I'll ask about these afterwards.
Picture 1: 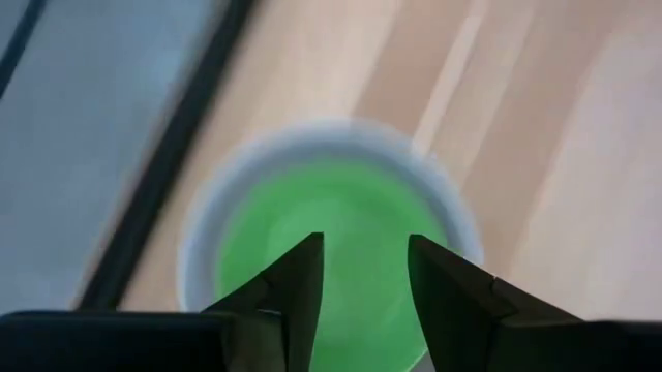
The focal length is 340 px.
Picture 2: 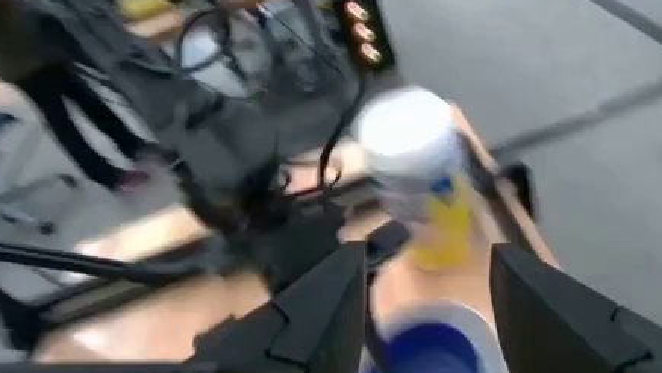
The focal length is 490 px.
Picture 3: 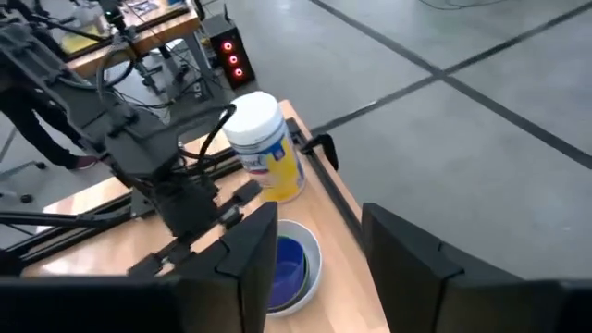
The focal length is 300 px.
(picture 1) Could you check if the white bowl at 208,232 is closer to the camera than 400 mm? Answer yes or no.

yes

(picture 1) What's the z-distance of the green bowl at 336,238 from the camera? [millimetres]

213 mm.

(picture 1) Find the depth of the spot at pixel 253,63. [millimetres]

The camera is 242 mm from the spot at pixel 253,63.

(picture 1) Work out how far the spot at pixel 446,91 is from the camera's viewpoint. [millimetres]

I'd say 229 mm.

